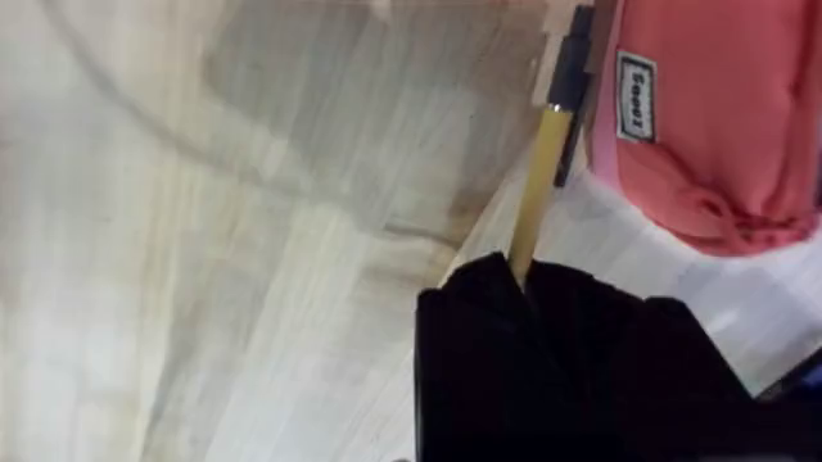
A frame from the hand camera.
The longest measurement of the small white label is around 3 centimeters.
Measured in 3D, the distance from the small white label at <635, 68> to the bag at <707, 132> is 4 centimeters.
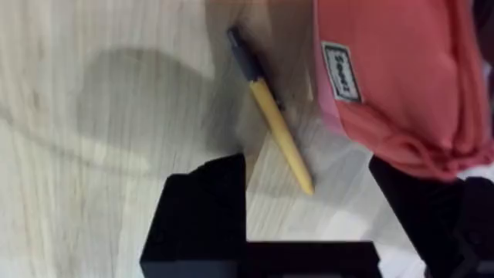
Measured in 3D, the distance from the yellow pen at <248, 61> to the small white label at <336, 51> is 5 centimeters.
